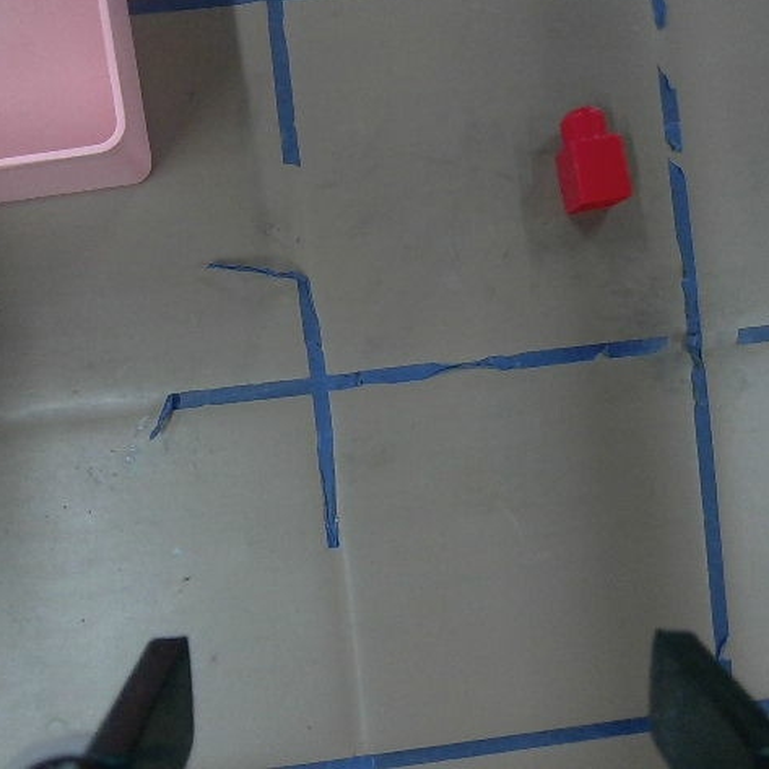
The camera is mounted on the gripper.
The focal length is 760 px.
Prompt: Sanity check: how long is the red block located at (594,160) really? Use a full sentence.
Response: The length of the red block located at (594,160) is about 6.1 centimeters.

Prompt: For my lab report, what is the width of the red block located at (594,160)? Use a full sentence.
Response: A gripper closing on the red block located at (594,160) needs an opening of about 3.9 centimeters.

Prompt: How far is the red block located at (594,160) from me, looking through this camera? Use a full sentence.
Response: The red block located at (594,160) appears at a camera distance of 43.8 centimeters.

